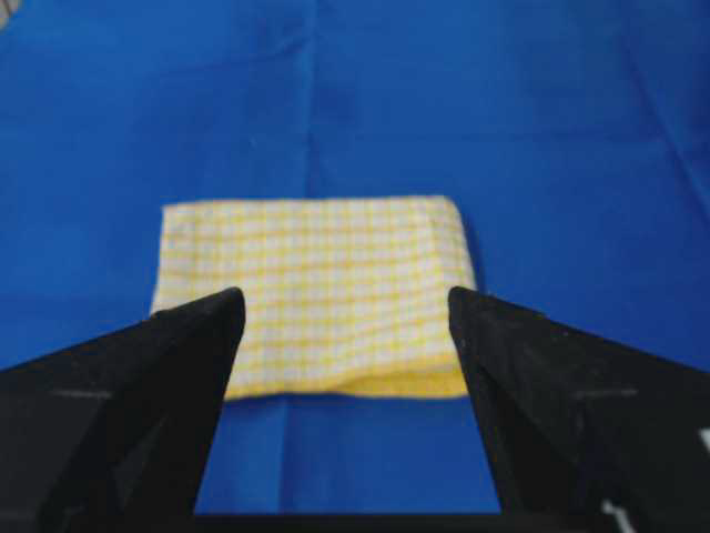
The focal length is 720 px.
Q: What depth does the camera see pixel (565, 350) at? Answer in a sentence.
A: The depth of pixel (565, 350) is 10.4 centimetres.
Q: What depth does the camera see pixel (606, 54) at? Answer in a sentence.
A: The depth of pixel (606, 54) is 58.7 centimetres.
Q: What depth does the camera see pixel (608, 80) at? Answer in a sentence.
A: The depth of pixel (608, 80) is 56.4 centimetres.
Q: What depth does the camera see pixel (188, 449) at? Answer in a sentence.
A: The depth of pixel (188, 449) is 12.6 centimetres.
